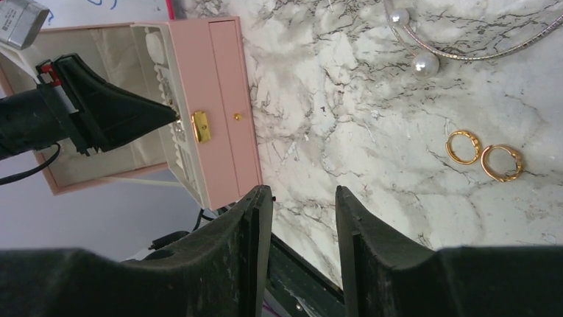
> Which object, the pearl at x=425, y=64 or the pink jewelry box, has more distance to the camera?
The pink jewelry box is the more distant one.
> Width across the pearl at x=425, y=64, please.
It measures about 0.6 in.
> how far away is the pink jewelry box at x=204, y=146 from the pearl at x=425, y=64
Best guess: 11.0 in.
